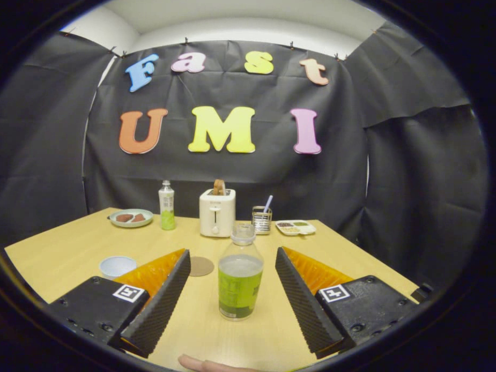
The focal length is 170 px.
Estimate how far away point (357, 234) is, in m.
0.873
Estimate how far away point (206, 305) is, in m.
0.238
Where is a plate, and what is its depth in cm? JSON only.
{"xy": [134, 211], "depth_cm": 73.2}
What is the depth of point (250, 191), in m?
0.875
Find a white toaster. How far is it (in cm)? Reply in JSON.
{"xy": [217, 205], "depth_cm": 58.0}
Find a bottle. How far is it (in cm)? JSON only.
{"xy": [241, 261], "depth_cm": 19.2}
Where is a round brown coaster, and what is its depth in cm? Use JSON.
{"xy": [200, 263], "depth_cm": 40.3}
